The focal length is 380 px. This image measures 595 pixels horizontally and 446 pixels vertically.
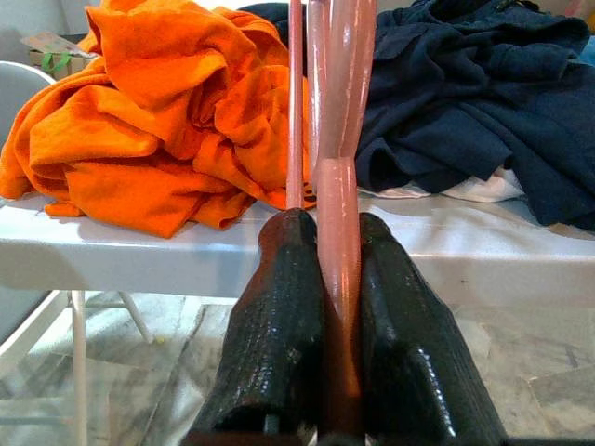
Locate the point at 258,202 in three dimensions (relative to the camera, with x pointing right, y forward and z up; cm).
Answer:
(-2.8, 26.7, 1.2)

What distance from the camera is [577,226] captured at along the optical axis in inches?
10.74

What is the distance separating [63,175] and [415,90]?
25.8 centimetres

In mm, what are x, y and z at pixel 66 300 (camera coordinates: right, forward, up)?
(-423, 683, -148)

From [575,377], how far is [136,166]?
1.235m

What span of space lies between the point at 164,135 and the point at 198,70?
4.3 centimetres

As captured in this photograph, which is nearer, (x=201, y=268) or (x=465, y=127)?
(x=201, y=268)

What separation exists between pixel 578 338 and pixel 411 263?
1380mm

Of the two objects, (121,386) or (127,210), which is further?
(121,386)

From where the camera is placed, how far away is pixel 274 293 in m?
0.061

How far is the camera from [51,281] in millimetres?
247

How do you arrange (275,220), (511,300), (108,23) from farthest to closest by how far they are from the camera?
(511,300)
(108,23)
(275,220)

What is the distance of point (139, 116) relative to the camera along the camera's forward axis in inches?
8.68

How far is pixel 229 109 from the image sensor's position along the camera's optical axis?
22.9 centimetres

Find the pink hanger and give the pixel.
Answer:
(337, 280)

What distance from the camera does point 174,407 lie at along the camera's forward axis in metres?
0.911

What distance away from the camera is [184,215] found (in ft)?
0.777

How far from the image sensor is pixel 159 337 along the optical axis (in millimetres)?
1076
